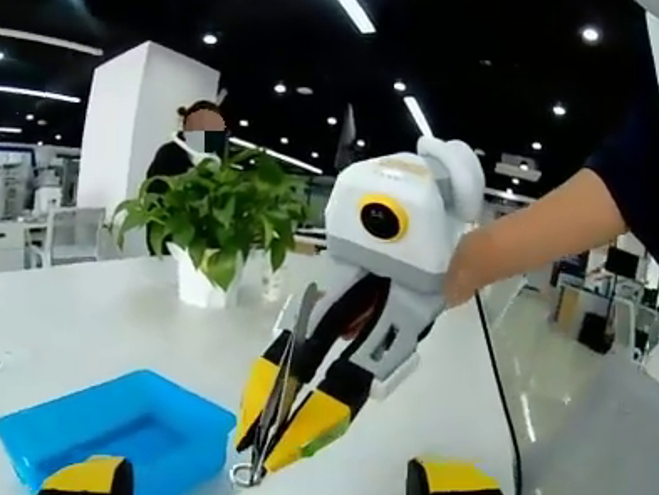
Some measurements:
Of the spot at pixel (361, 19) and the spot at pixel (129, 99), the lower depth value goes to the spot at pixel (361, 19).
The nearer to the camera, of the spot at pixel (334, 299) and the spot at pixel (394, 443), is the spot at pixel (334, 299).
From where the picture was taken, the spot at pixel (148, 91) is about 2.84 m away.
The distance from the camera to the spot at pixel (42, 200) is 2.53 m.
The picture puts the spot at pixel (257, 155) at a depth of 0.70 m.
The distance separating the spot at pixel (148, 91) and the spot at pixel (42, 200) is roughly 1.46 m.
